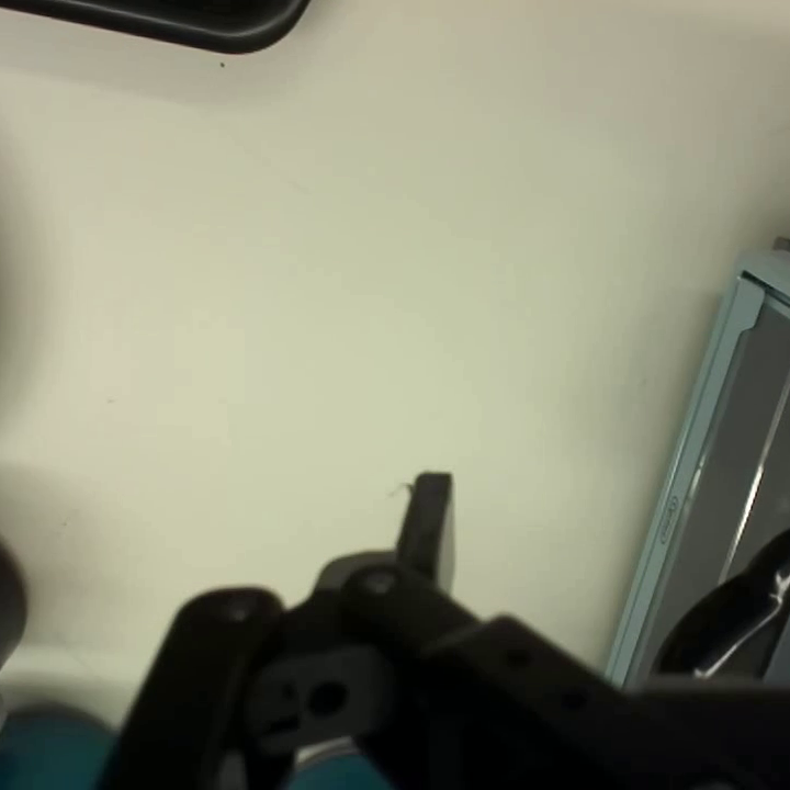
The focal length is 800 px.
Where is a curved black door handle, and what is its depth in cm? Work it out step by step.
Pixel: (734, 621)
Endpoints: (721, 585), (774, 646)
Size in pixels = sqrt((774 - 721)^2 + (646 - 585)^2) = 81 px
Actual size: about 2.7 cm
Distance from the camera = focal length * actual size / size in pixels = 800 * 2.7 / 81 = 26.7 cm
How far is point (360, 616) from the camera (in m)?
0.109
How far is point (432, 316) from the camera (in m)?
0.412
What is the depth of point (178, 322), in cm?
40.4
